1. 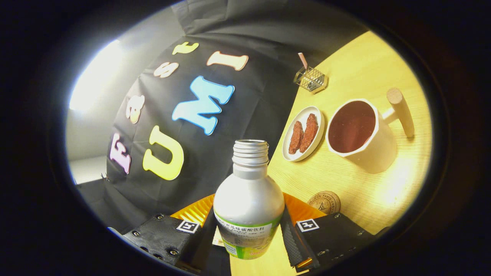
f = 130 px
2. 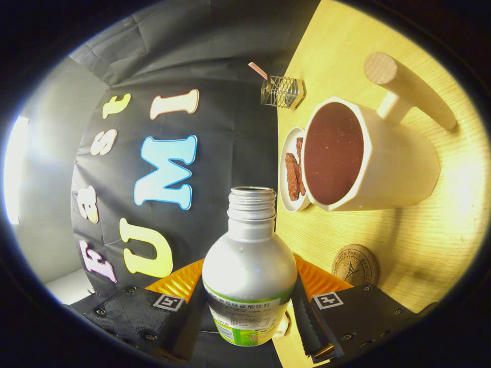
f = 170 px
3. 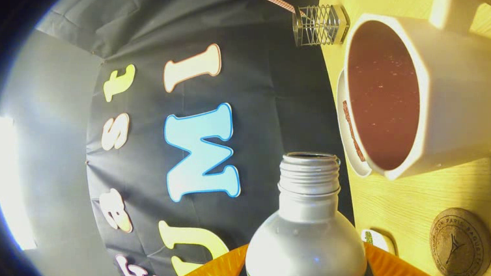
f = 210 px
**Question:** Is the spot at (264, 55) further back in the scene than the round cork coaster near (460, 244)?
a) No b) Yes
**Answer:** b) Yes

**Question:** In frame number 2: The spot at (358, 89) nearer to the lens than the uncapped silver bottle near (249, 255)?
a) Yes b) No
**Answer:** b) No

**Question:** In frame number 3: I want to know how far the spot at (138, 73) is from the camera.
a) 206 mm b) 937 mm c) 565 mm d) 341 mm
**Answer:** b) 937 mm

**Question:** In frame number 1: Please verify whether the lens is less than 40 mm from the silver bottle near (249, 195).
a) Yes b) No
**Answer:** b) No

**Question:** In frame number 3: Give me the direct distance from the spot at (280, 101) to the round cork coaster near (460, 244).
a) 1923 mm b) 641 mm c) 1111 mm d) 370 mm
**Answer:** b) 641 mm

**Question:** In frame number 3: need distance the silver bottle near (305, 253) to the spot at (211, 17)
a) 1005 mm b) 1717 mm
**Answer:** a) 1005 mm

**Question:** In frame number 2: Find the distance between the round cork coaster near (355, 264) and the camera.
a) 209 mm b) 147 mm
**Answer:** b) 147 mm

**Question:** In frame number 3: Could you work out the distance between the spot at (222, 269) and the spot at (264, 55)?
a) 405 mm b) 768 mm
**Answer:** b) 768 mm

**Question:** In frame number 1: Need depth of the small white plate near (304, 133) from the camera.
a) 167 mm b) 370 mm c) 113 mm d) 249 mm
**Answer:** b) 370 mm

